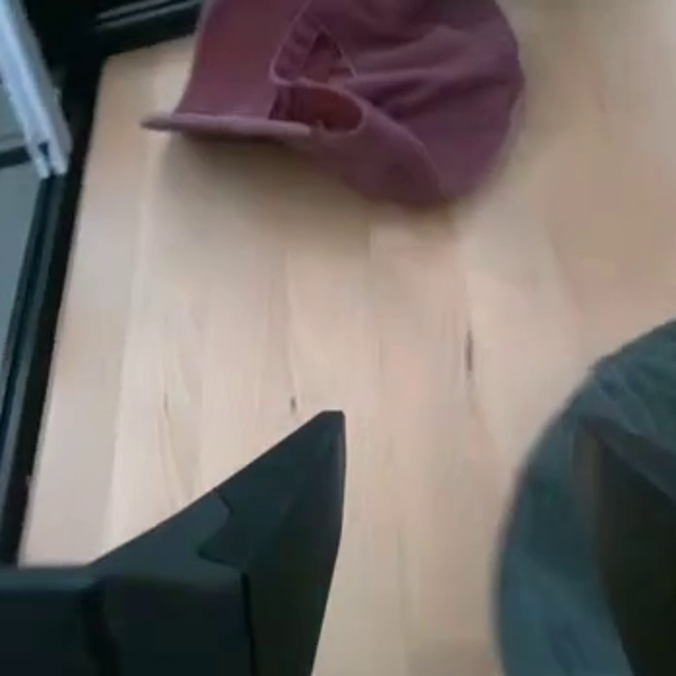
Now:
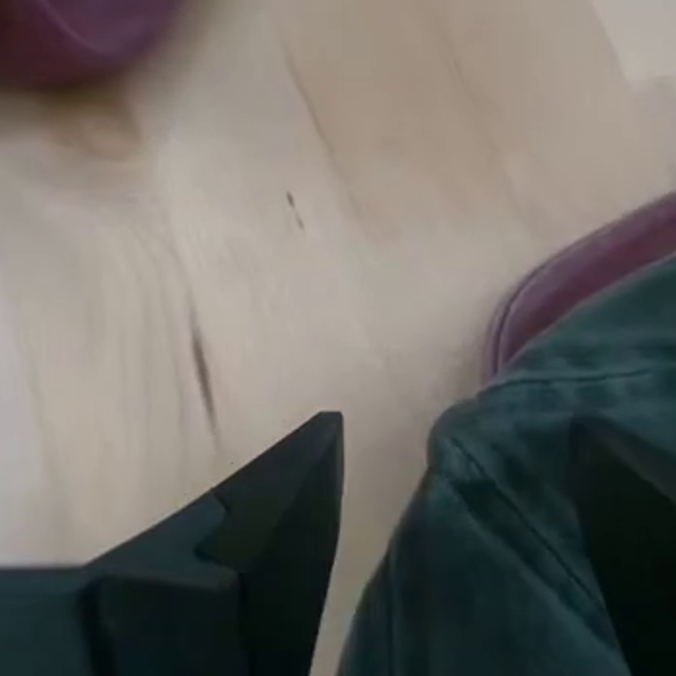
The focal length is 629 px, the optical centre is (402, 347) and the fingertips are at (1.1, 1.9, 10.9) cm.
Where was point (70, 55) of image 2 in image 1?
[436, 192]
